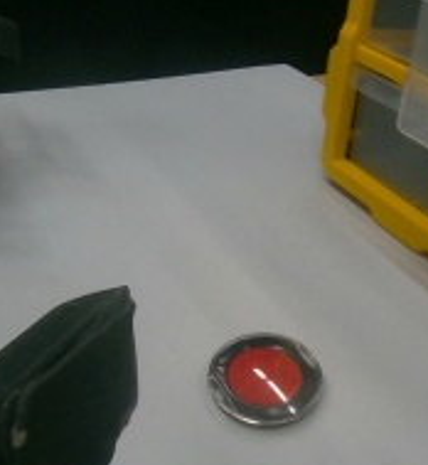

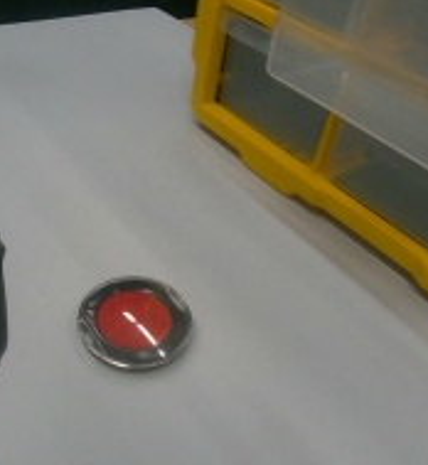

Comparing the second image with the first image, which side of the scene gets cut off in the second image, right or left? Left
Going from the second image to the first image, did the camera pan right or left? Left
